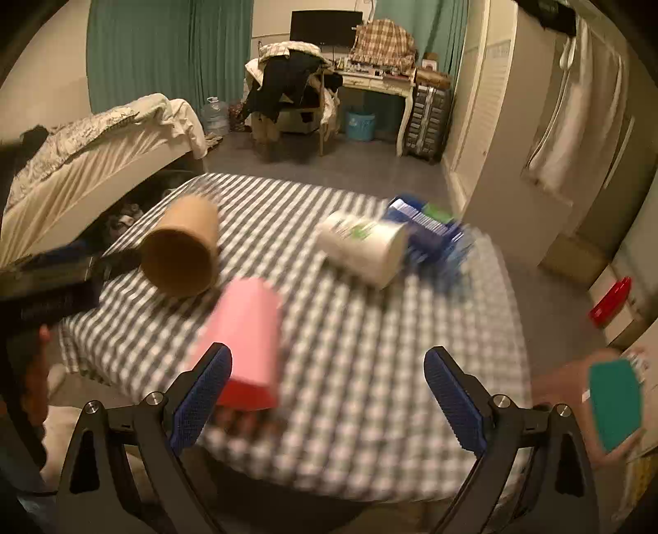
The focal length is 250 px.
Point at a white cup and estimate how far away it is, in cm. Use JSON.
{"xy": [371, 247], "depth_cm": 23.6}
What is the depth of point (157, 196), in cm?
131.5
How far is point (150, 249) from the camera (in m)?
0.21
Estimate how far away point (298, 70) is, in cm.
113.2
